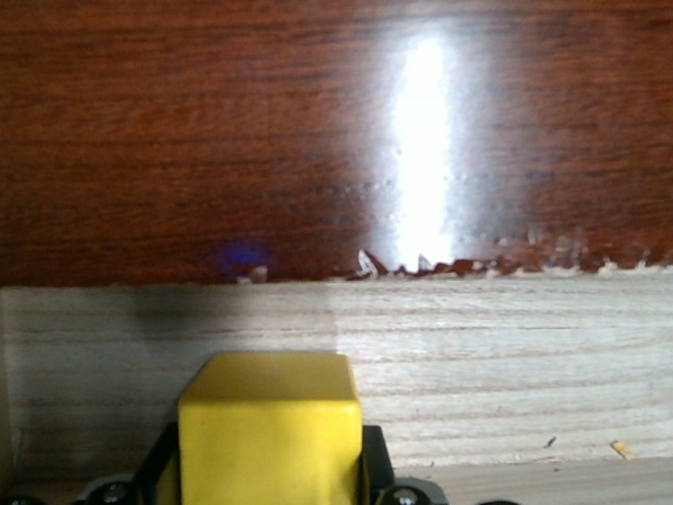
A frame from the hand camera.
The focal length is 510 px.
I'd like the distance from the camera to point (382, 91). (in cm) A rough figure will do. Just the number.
10
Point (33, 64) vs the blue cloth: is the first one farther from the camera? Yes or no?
blue cloth not visible
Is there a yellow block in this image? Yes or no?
yes
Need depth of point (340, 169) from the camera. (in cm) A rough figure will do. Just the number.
10
